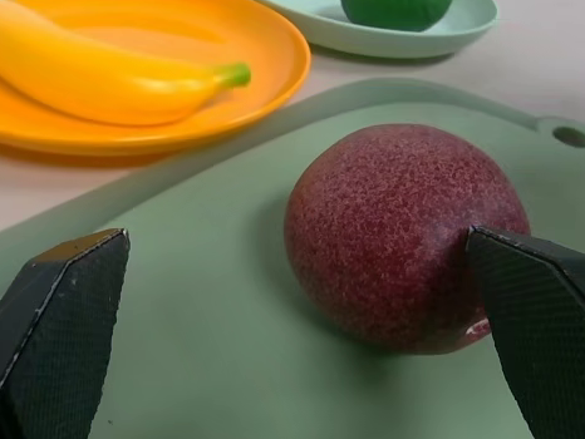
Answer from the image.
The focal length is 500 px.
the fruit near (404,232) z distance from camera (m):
0.115
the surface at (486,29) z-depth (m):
0.326
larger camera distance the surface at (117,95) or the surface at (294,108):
surface at (294,108)
